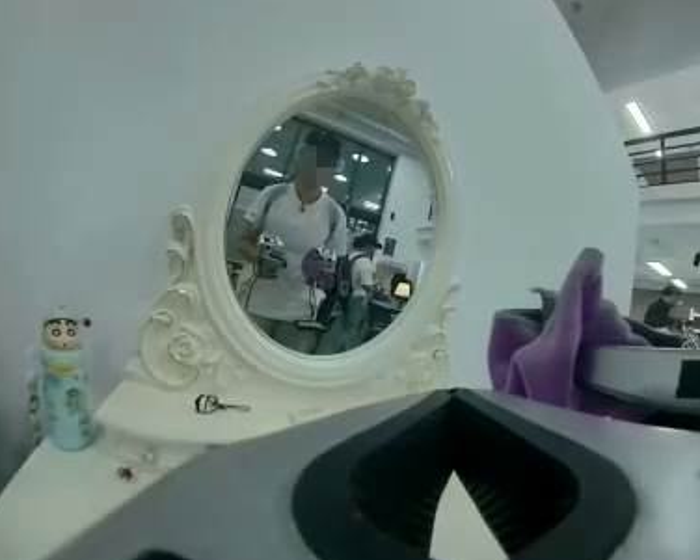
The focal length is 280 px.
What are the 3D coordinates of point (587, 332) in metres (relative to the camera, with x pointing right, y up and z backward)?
(0.131, -0.034, -0.122)

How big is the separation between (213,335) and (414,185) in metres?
0.542

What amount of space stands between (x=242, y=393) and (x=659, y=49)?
532.8cm

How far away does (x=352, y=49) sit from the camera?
20.53 inches

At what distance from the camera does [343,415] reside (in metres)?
0.097

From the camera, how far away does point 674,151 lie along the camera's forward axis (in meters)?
1.844

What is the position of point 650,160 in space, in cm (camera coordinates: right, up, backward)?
(389.9, 161.4, -214.6)

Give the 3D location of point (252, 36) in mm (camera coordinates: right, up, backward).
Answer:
(-230, 471, -466)

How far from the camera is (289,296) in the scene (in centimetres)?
59.6

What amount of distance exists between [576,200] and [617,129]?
2.642ft

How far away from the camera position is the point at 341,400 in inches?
23.88

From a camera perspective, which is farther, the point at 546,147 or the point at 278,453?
the point at 546,147

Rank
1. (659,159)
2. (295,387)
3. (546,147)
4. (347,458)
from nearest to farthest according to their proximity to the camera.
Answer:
(347,458)
(295,387)
(546,147)
(659,159)

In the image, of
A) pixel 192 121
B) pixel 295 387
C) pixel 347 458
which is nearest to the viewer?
pixel 347 458

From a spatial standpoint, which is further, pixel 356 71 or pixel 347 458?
pixel 356 71

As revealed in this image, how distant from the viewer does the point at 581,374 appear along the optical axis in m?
0.122

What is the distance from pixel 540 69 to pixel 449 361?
1095mm

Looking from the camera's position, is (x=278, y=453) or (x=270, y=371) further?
(x=270, y=371)

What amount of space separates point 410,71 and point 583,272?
661 millimetres

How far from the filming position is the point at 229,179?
1.674 feet

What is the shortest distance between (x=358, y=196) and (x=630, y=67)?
489.5 centimetres

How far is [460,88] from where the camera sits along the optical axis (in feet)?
2.006

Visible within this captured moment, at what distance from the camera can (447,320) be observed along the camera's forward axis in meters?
0.666
